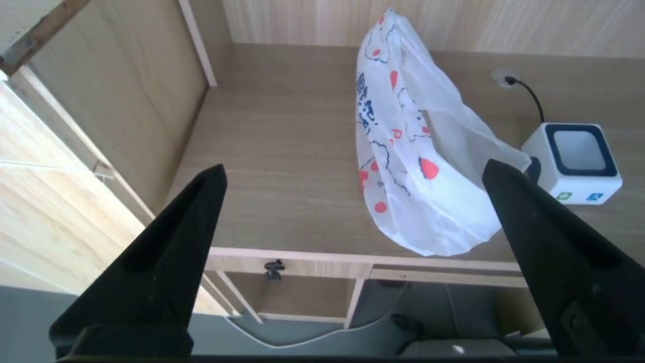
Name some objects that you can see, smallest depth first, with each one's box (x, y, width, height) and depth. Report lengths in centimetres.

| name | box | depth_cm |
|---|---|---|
| white plastic bag | [356, 9, 174, 247] | 40.1 |
| white square device | [521, 123, 102, 82] | 47.7 |

